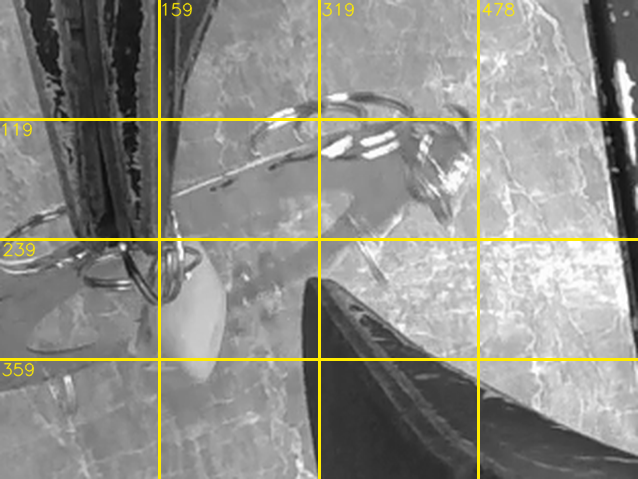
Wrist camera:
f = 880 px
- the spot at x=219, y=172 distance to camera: 38.7 cm
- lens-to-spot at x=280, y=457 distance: 36.2 cm
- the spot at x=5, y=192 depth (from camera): 38.8 cm
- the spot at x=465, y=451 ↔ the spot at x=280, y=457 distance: 28.7 cm
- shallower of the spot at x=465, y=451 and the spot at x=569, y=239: The spot at x=465, y=451
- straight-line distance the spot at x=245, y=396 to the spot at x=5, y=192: 14.3 cm
